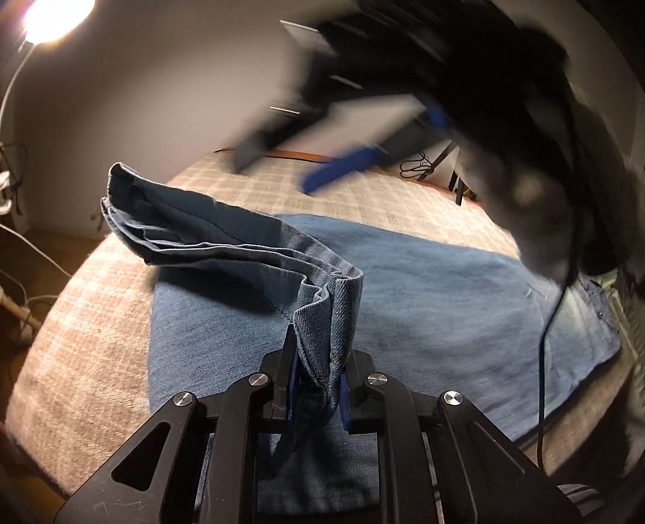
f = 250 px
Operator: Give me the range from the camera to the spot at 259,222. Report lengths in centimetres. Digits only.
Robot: 16.5
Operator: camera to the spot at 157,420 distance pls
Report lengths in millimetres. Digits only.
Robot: 52
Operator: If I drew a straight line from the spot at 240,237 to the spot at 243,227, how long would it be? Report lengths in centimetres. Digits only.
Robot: 0.7
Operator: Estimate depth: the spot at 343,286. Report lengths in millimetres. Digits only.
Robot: 96
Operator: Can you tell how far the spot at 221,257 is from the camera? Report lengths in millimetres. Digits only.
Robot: 154
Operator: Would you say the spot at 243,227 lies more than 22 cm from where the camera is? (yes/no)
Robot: No.
